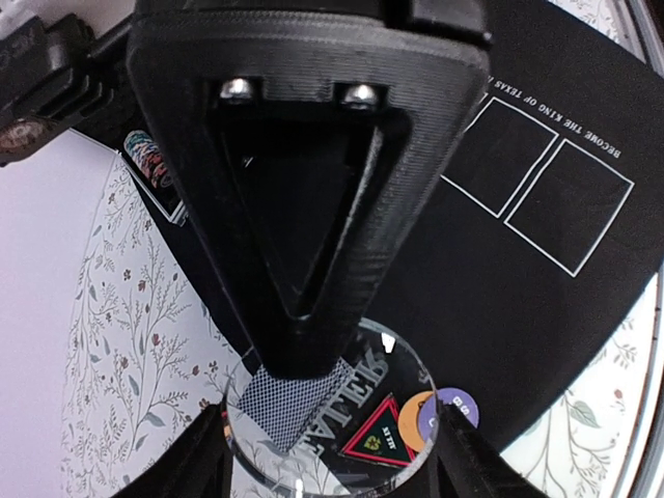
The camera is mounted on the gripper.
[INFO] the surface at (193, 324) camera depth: 0.356 m.
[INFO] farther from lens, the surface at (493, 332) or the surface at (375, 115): The surface at (493, 332).
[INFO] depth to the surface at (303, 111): 0.061 m.
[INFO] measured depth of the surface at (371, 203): 0.071 m.
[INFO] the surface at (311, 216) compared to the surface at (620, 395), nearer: The surface at (620, 395).
